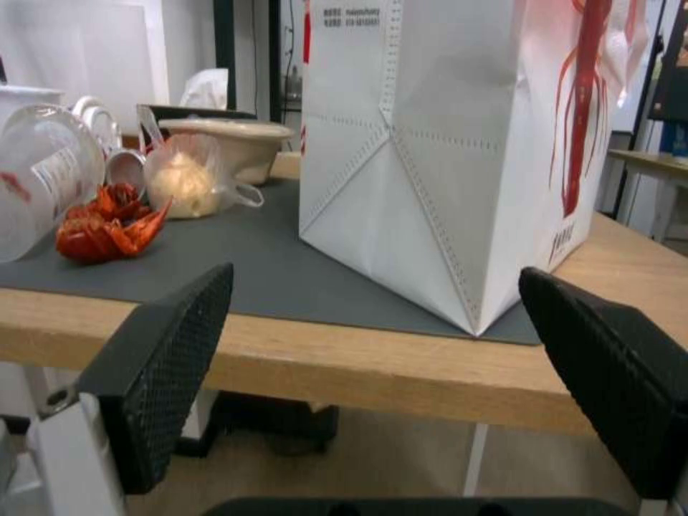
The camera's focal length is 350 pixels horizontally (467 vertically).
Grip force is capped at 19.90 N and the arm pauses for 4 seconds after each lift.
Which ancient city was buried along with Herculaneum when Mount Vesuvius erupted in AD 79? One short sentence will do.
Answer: Pompeii was buried along with Herculaneum in that eruption.
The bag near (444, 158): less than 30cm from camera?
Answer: yes
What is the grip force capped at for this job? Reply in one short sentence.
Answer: The grip force is capped at 19.90 N.
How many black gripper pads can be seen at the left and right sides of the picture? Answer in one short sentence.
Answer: There are two black gripper pads, one on each side.
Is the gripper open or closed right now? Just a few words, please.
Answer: It is open.
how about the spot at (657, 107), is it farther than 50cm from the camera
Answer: yes
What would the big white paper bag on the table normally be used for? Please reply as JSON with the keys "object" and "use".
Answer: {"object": "white paper bag", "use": "carrying food or other goods"}
